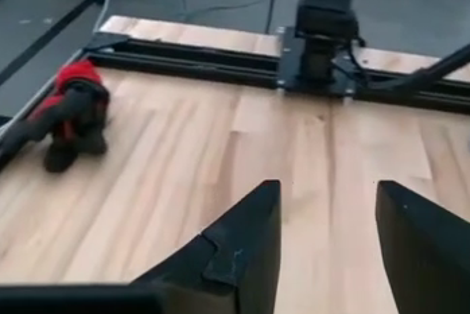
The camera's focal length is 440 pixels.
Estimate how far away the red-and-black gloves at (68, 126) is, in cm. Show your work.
Physical size ≈ 11.5 cm
Edges: (44, 157), (103, 85)
Size in pixels = √((103 − 44)² + (157 − 85)²) = 93 px
Distance from the camera = focal length × physical size ÷ size in pixels = 440 × 11.5 ÷ 93 = 54.4 cm
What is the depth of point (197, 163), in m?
0.55
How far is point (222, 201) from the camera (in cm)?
50.9
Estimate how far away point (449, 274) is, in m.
0.07
